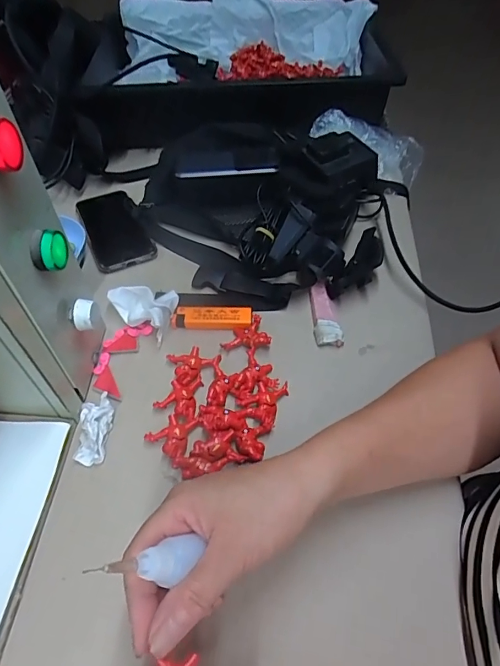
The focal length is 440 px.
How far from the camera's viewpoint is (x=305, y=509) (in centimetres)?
25.5

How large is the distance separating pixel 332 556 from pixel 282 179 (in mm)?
398

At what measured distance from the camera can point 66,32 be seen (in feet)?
1.836

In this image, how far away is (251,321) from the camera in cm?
43.9

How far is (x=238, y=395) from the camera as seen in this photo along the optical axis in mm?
390

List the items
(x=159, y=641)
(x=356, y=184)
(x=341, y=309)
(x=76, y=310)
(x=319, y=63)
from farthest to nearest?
(x=319, y=63), (x=356, y=184), (x=341, y=309), (x=76, y=310), (x=159, y=641)

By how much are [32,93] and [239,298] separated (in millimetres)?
462

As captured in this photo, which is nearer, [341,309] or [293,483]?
[293,483]

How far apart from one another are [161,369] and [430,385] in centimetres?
23.8

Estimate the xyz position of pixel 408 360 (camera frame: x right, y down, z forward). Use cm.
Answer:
(15.2, 2.6, 42.2)

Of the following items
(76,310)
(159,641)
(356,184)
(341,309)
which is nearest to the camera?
(159,641)

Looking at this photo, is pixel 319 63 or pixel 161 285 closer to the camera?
pixel 161 285

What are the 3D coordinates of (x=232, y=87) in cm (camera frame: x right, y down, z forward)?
(-2.3, -32.3, 57.7)

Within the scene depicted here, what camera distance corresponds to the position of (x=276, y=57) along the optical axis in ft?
2.476

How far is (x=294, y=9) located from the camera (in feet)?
2.531

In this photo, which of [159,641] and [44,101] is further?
[44,101]

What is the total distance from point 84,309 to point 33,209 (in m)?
0.085

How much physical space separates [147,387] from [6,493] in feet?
0.443

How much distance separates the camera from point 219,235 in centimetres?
53.1

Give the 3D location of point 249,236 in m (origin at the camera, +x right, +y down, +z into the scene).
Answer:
(-0.001, -0.110, 0.505)

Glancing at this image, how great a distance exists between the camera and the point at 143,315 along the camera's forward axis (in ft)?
1.407

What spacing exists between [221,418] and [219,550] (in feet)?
0.443

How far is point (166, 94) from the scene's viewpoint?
24.10 inches
